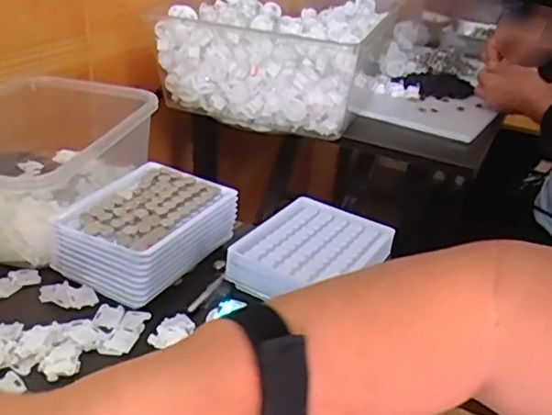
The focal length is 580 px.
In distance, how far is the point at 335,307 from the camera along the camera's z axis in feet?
0.929

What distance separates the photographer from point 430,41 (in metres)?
1.275

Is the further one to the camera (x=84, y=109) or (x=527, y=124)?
(x=527, y=124)

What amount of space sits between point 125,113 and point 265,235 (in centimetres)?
23.9

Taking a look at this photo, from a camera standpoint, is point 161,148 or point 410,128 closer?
point 410,128

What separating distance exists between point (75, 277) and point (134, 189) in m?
0.089

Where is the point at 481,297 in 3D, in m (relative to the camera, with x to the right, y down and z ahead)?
(0.104, 0.046, 0.295)

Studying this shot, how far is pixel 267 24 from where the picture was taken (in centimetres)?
82.7

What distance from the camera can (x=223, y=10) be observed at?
858 mm

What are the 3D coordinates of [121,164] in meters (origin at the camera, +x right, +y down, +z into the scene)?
(-0.171, -0.047, 0.644)

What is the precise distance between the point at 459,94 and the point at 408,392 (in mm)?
845

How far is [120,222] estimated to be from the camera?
0.454 meters

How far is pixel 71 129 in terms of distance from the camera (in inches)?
26.74

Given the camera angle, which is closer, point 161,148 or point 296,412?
point 296,412

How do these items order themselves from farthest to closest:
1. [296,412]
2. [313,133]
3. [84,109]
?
[313,133], [84,109], [296,412]

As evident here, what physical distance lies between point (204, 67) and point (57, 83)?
7.54 inches

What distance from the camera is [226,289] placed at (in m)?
0.472

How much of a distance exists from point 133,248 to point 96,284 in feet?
0.179

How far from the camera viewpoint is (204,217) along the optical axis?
19.44 inches

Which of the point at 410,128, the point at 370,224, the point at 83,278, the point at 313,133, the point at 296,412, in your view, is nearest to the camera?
the point at 296,412

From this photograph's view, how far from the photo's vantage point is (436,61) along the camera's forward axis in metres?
1.112

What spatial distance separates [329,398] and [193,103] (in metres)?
0.594

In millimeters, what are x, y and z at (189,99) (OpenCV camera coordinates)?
(-119, -148, 798)
